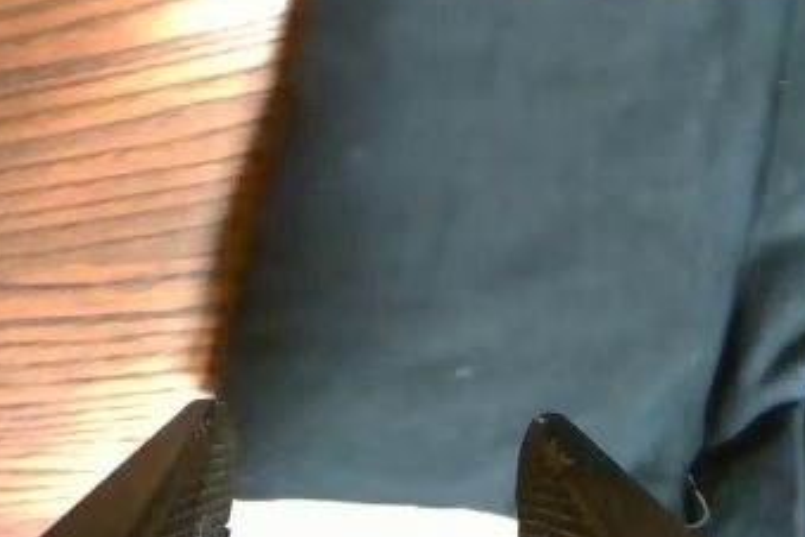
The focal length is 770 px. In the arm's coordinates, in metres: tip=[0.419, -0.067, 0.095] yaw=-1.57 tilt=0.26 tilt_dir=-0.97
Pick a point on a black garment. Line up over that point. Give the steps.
Black garment: pixel (578, 226)
Spot straight below the gripper: (291, 182)
Error right in the picture: about 0.076 m
Error up in the picture: about -0.017 m
Picture right, in the arm's axes = (cos(yaw), sin(yaw)) = (cos(-1.57), sin(-1.57)) = (0.001, -1.000)
Picture up, in the arm's axes = (-sin(yaw), cos(yaw)) = (1.000, 0.001)
Move = error right * picture right + error up * picture up = 0.076 * (0.001, -1.000) + (-0.017) * (1.000, 0.001) = (-0.017, -0.076) m
Target = tip + move = (0.419, -0.067) + (-0.017, -0.076) = (0.402, -0.143) m
Length of the move = sqrt((-0.017)^2 + (-0.076)^2) = 0.078 m
Already lined up (within 0.02 m)? 0.078 >= 0.02, so no
